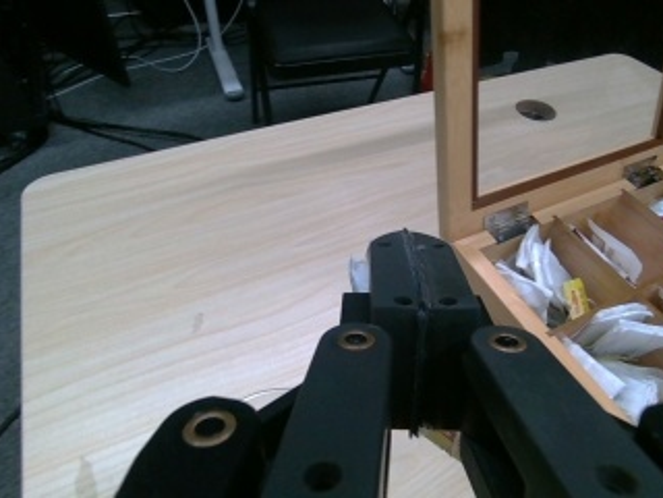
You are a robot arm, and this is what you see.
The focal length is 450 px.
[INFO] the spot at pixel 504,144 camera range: 11.0in
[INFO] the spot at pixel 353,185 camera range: 17.3in
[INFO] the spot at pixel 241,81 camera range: 72.0in
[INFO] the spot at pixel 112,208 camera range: 16.6in
